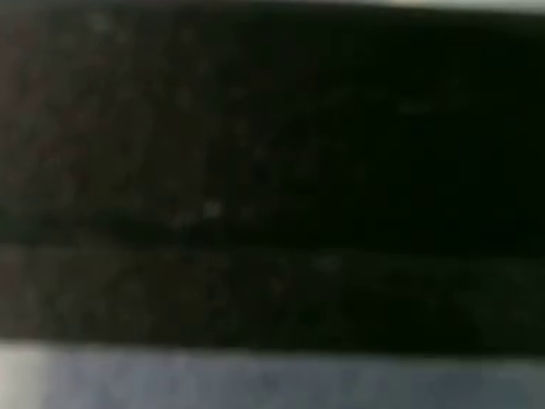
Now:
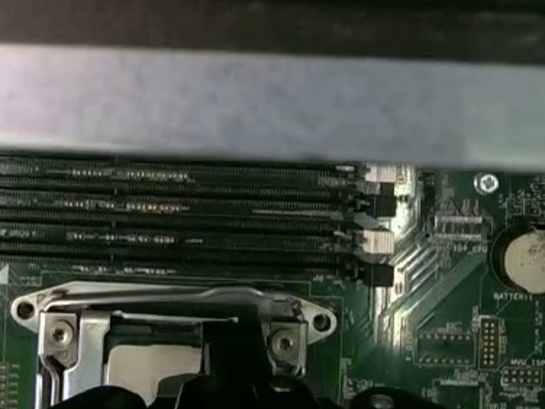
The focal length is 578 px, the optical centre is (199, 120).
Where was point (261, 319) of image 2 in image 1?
hidden
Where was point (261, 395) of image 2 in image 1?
on the gripper
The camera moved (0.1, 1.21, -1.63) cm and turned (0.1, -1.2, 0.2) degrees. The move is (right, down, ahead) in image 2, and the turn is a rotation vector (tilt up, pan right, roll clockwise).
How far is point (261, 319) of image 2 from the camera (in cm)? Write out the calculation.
Same point in image 1: hidden, so can't triangulate
Depth: about 17.9 cm
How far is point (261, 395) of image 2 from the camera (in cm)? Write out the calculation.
Same point in image 1: it moves with the camera, so can't triangulate
Depth: about 10.8 cm
